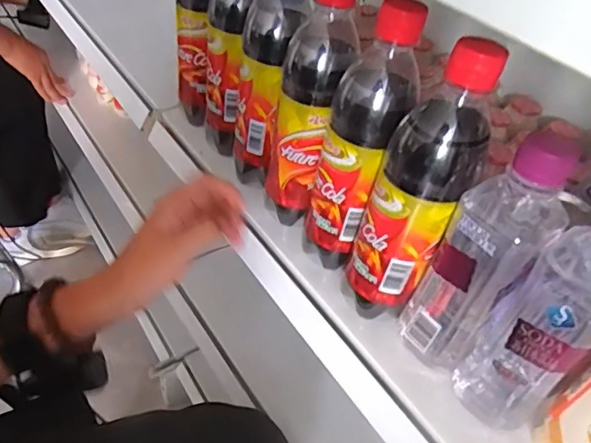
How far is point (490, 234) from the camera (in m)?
0.332
